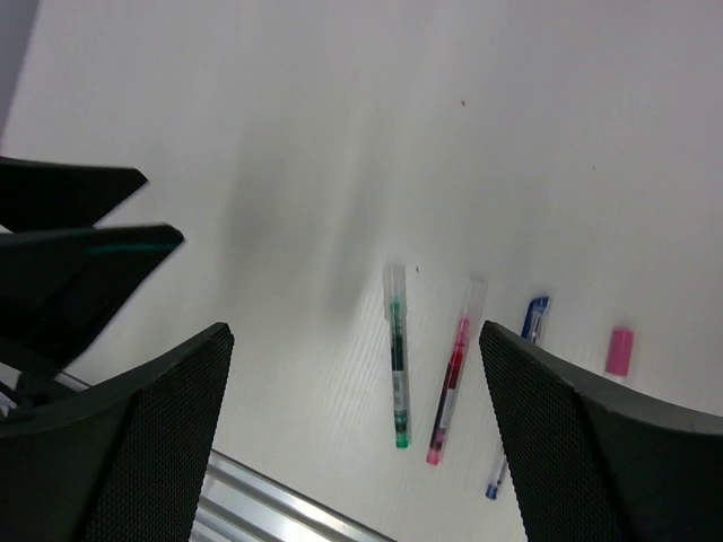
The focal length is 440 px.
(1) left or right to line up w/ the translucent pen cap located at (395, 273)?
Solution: right
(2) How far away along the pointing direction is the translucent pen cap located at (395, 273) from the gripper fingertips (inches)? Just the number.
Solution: 5.9
